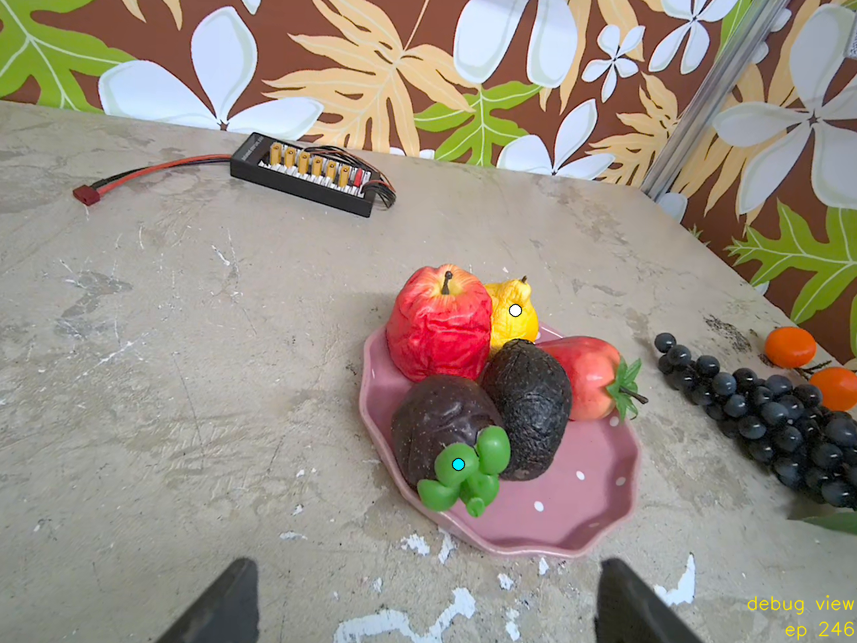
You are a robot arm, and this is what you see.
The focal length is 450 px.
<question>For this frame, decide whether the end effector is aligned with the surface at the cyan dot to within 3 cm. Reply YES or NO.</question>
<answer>NO</answer>
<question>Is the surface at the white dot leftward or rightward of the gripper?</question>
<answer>right</answer>
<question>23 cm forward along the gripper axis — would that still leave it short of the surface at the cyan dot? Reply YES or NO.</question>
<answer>NO</answer>
